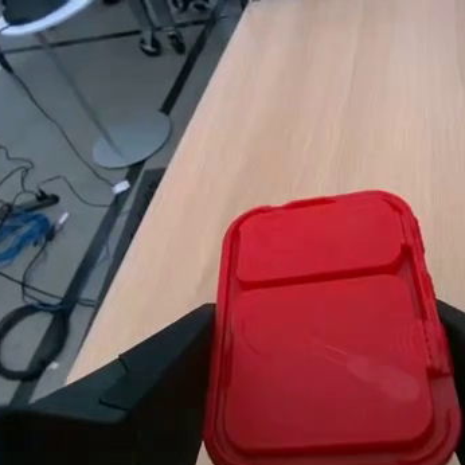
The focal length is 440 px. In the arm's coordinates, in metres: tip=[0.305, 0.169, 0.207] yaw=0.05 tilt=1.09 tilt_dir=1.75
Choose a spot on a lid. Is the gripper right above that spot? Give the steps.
Lid: at (333, 403)
Spot straight below the gripper: (326, 321)
Error right in the image ~ 0.004 m
Error up in the image ~ -0.028 m
Image right, in the arm's axes = (cos(yaw), sin(yaw)) = (cos(0.05), sin(0.05)) = (0.999, 0.050)
Image up, in the arm's axes = (-sin(yaw), cos(yaw)) = (-0.050, 0.999)
Move = error right * image right + error up * image up = 0.004 * (0.999, 0.050) + (-0.028) * (-0.050, 0.999) = (0.005, -0.028) m
Goal = tip + move = (0.305, 0.169) + (0.005, -0.028) = (0.310, 0.141) m
Distance to move = sqrt(0.005**2 + (-0.028)**2) = 0.028 m
Lined up (within 0.02 m)? 0.028 >= 0.02, so no
